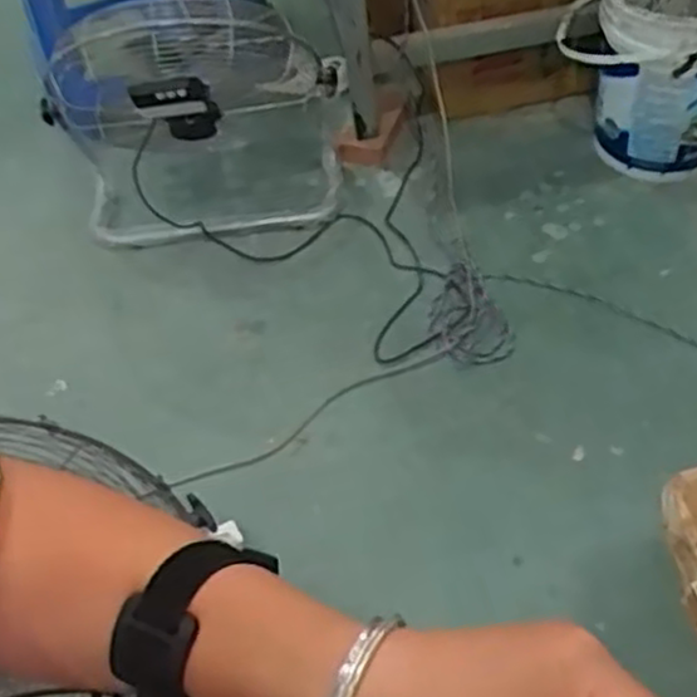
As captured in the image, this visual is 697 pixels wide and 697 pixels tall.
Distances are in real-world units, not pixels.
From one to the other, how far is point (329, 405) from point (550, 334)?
1.379ft

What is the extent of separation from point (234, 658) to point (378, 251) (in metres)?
1.47

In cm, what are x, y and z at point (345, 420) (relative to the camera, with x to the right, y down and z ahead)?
(-0.4, 12.3, 151.0)

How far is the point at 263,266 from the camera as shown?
178.6 cm

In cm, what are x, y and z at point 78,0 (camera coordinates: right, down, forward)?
(-66.0, -85.1, 214.6)

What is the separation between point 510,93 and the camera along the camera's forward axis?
1.90 meters

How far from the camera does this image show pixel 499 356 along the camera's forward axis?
1.56 meters

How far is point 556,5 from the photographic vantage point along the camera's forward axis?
1.74 metres

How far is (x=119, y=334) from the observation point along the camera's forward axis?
169.2 centimetres

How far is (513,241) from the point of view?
1.71 m

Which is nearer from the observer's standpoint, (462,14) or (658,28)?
(658,28)

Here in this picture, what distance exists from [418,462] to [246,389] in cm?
35.3

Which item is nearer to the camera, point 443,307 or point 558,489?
point 558,489

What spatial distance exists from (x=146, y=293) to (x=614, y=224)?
0.94 m

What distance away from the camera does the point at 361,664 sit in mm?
296

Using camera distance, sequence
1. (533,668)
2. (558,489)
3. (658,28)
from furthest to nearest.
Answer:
(658,28) > (558,489) > (533,668)

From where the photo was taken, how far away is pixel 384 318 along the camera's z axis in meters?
1.63

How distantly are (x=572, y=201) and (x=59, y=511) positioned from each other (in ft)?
5.10

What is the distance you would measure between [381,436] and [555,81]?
2.977 feet

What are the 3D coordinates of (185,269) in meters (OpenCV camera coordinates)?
(-0.331, -0.161, 1.787)

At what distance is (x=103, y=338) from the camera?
170.4 cm

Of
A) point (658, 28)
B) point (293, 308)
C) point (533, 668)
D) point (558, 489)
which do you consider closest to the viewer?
point (533, 668)

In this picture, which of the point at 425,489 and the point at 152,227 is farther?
the point at 152,227
